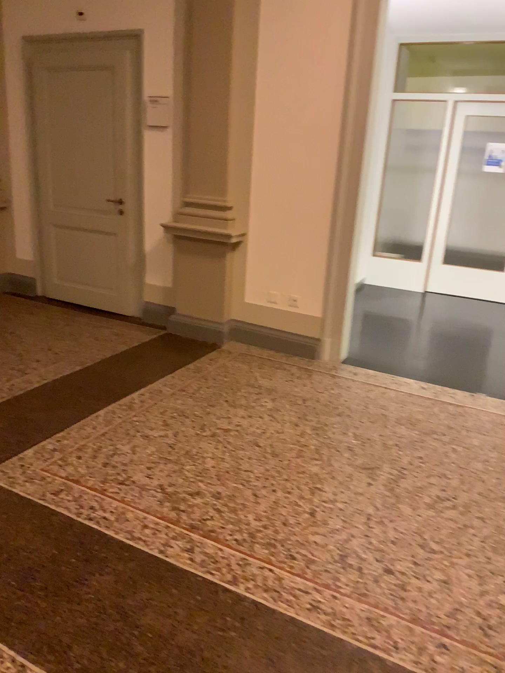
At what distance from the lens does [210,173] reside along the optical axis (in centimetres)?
421

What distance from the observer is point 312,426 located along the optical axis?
3.16 meters

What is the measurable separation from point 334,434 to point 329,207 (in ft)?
5.38

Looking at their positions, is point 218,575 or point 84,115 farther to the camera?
point 84,115

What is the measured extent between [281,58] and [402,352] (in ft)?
7.68

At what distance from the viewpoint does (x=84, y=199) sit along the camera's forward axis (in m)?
4.84

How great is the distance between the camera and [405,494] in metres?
2.55

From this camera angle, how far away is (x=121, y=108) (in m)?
4.47

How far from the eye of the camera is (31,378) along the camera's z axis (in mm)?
3521

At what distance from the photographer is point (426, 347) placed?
4484 millimetres

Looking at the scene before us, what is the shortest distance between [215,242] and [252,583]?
276cm

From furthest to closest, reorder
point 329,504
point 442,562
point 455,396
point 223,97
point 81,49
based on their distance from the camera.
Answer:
point 81,49 → point 223,97 → point 455,396 → point 329,504 → point 442,562

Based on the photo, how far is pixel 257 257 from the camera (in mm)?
4270

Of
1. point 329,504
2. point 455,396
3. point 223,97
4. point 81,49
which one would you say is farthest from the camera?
point 81,49

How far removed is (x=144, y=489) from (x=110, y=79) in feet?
11.2

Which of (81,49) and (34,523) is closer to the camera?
(34,523)

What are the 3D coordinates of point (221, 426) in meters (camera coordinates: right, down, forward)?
(-0.17, 0.53, 3.09)

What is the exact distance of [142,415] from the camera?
3.14 meters

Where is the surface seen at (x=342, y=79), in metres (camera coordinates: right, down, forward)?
(0.59, -1.63, 3.64)

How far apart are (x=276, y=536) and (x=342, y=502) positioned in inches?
15.5

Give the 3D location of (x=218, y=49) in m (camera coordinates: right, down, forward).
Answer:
(-0.23, -1.97, 3.95)

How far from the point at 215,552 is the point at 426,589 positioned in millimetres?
769

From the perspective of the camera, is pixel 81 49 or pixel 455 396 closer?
pixel 455 396
